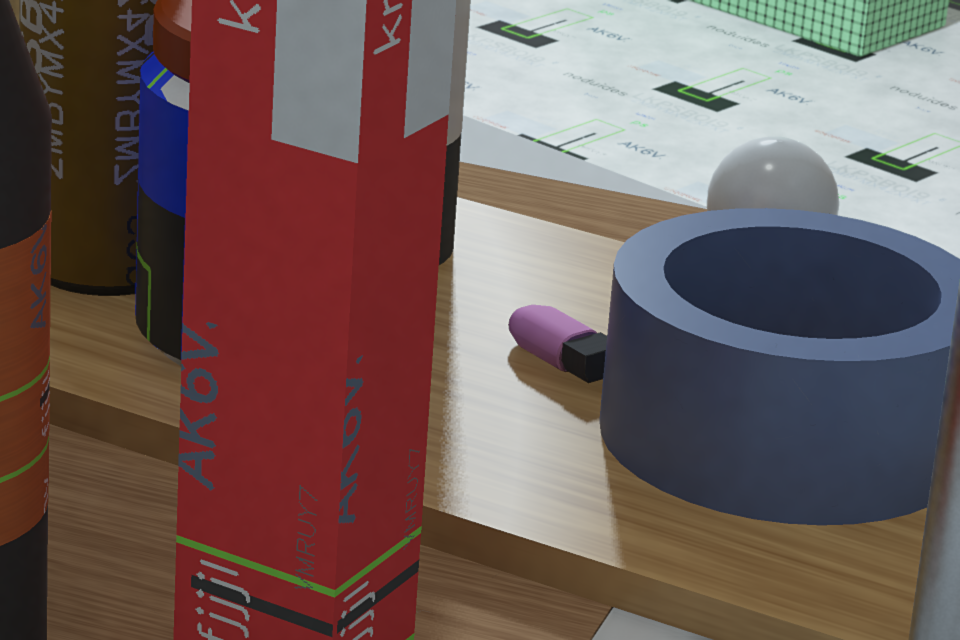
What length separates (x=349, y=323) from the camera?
2.202ft

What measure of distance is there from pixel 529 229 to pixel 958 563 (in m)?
0.292

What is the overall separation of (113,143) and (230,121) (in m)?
0.228

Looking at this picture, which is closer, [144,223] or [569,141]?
[144,223]

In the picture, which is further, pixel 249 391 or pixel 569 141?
pixel 569 141

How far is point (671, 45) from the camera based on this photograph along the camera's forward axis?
3.478 m

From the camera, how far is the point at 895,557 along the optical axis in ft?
2.617

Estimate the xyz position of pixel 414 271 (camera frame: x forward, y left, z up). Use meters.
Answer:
(0.692, 0.015, 0.011)

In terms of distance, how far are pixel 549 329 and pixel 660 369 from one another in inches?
3.14

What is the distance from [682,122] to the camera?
3.252 m

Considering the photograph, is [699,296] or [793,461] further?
[699,296]

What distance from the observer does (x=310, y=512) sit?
694 mm

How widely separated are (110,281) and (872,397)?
241 millimetres

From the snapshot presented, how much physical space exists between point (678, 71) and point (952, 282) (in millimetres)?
2571

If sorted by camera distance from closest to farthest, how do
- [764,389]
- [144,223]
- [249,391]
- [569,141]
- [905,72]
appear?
[249,391] < [764,389] < [144,223] < [569,141] < [905,72]

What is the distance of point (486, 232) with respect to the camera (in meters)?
0.979

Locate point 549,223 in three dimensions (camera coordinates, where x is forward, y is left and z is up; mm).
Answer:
(990, -22, 31)

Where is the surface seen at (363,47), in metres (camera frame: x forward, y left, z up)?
(0.645, 0.024, 0.057)

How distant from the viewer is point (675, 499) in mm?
819

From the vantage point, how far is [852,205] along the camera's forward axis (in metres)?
3.067

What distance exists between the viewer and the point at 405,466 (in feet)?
2.341

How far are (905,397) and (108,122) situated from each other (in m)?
0.247

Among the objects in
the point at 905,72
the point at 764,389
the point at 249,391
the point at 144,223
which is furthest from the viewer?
the point at 905,72
